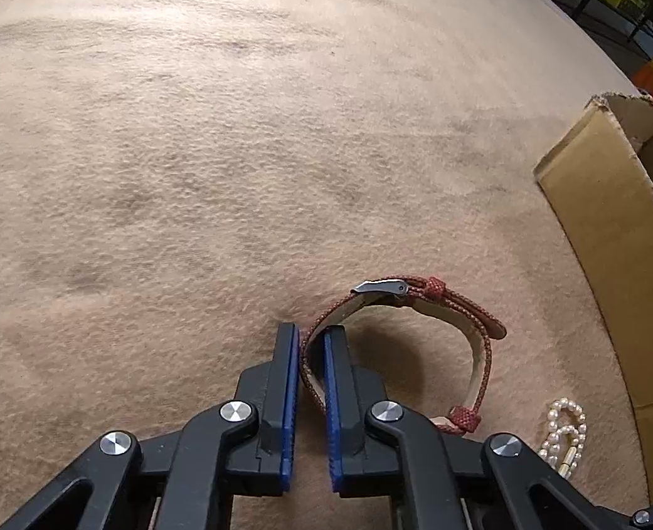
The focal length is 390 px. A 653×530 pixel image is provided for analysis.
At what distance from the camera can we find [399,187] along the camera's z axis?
0.166 metres

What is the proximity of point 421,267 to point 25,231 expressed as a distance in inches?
6.18

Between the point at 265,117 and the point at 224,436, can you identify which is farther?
the point at 265,117

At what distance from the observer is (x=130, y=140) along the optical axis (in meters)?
0.142

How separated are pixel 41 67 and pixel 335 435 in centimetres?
22.3

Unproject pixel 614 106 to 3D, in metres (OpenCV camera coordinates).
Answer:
(0.164, -0.085, 0.159)

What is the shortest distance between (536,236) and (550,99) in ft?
0.521

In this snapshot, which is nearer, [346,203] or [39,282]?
[39,282]

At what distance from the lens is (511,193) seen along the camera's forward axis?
0.185m

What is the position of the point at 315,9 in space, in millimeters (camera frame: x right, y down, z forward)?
(-5, -173, 221)

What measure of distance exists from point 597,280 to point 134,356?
21.0 cm

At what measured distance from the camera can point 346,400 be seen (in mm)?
85

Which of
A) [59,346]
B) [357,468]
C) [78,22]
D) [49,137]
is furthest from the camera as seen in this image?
[78,22]

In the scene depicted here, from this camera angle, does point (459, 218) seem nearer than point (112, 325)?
No

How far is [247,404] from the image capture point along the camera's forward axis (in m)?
0.082

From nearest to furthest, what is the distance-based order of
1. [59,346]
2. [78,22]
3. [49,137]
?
[59,346] → [49,137] → [78,22]

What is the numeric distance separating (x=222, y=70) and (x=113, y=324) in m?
0.135

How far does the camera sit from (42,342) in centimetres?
10.2

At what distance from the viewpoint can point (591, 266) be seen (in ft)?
0.550

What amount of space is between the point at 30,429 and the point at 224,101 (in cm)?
15.8

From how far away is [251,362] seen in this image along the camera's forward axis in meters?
0.120

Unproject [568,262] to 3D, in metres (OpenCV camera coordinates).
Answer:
(0.126, 0.001, 0.174)

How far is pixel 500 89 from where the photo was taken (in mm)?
233
